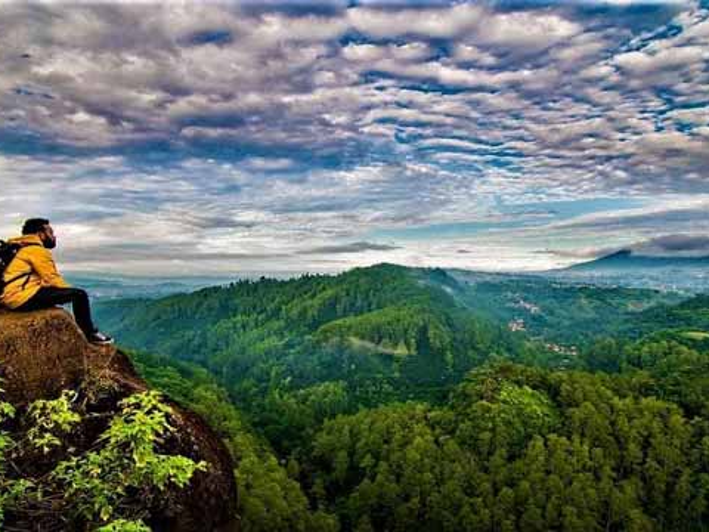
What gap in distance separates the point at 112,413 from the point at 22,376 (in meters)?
1.63

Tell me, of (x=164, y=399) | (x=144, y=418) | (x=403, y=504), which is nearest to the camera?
(x=144, y=418)

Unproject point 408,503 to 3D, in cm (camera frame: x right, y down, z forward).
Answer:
(684, 3062, 7579)

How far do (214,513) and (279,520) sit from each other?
56.3 m

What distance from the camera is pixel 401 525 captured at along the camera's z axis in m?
74.3

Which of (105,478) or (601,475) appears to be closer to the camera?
(105,478)

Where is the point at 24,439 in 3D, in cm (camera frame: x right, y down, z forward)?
(-397, 209, 672)

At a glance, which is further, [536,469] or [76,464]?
[536,469]

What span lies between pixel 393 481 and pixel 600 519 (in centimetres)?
2570

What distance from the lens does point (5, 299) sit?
828 centimetres

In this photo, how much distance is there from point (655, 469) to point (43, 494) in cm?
9135

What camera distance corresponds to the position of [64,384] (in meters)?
8.05

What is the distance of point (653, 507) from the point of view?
80.0 m

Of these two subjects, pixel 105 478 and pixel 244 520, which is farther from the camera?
pixel 244 520

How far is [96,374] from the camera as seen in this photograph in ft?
26.7

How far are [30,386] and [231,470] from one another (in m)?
3.19

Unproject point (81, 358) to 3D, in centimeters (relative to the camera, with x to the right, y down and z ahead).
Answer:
(-411, 139, 847)

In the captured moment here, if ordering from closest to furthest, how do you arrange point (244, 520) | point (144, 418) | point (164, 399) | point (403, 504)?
1. point (144, 418)
2. point (164, 399)
3. point (244, 520)
4. point (403, 504)

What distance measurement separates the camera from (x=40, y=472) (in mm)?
7089

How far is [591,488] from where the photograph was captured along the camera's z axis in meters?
76.1

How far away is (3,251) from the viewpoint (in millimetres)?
8259

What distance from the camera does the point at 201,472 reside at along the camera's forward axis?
26.6ft

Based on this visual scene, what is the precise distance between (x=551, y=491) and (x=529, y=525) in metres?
7.15
